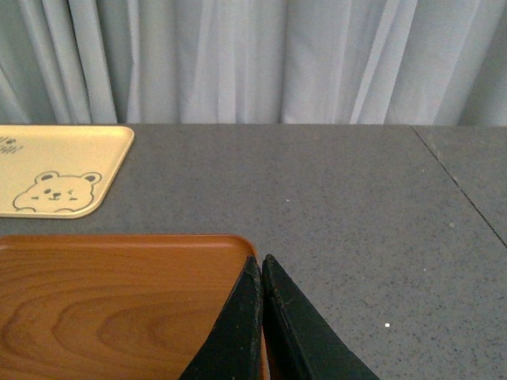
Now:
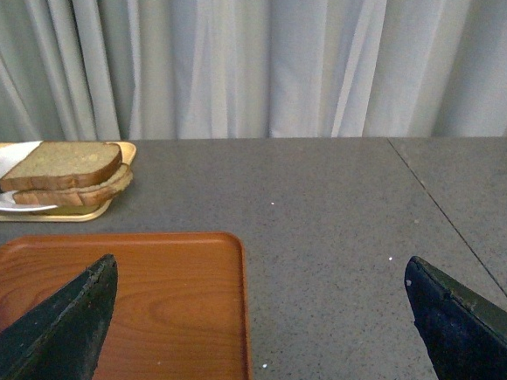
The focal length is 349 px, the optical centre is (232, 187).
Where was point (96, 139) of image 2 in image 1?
[90, 121]
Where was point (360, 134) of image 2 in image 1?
[382, 121]
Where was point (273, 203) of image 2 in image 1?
[288, 200]
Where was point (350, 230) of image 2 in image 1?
[376, 233]
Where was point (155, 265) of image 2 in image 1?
[155, 273]
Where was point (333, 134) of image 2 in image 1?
[352, 120]
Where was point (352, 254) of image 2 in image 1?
[381, 263]
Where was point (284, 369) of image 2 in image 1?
out of view
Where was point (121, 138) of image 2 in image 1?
[118, 121]
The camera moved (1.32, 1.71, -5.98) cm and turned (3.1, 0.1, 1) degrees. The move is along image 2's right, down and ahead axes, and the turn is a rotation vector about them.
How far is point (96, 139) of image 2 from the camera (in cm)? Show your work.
Match in image 1: (90, 121)
Lens distortion: small
Without the rotation = (90, 121) rotated by (-3.1, -0.1, -1) degrees = (90, 143)
Disparity in x = 90 - 96 = -6 px, too small to triangulate
Estimated depth ≈ 70.1 cm
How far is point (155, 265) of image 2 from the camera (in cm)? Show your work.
Match in image 1: (155, 273)
Lens distortion: small
Without the rotation = (155, 273) rotated by (-3.1, -0.1, -1) degrees = (155, 295)
Disparity in y = 295 - 265 = 30 px
Pixels from centre = 295 - 187 = 108 px
Depth = (focal length * move down - pixels from centre * move ahead) / disparity = (349 * 1.71 - 108 * (-5.98)) / 30 = (596.79 - (-645.84)) / 30 = 1242.63 / 30 = 41.4 cm
